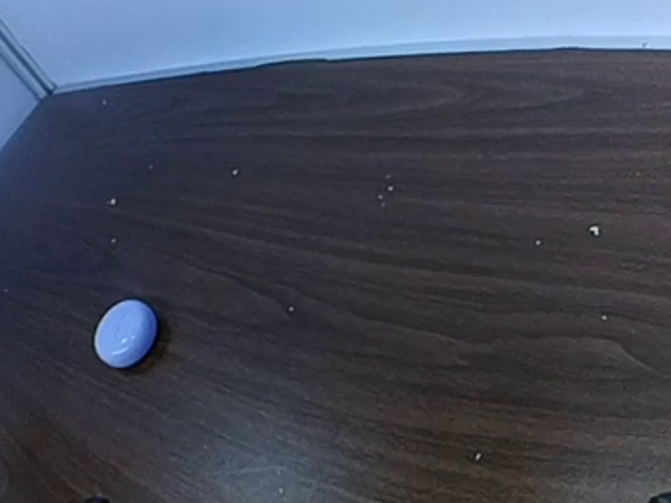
Q1. Do you think the spot at pixel 237,242 or the spot at pixel 303,20 is closer to the camera? Use a full sentence.
A1. In the depth comparison of the spot at pixel 237,242 and the spot at pixel 303,20, the closer one is the spot at pixel 237,242.

Q2. Do you think the spot at pixel 602,461 or the spot at pixel 162,155 is closer to the camera? Use a full sentence.
A2. In the depth comparison of the spot at pixel 602,461 and the spot at pixel 162,155, the closer one is the spot at pixel 602,461.

Q3. Do you think the spot at pixel 98,407 or the spot at pixel 56,255 is closer to the camera? Use a full sentence.
A3. In the depth comparison of the spot at pixel 98,407 and the spot at pixel 56,255, the closer one is the spot at pixel 98,407.

Q4. Report the depth value at the spot at pixel 429,15. Report lengths in cm. Use a full sentence.
A4. The distance between the lens and the spot at pixel 429,15 is 45.7 cm.

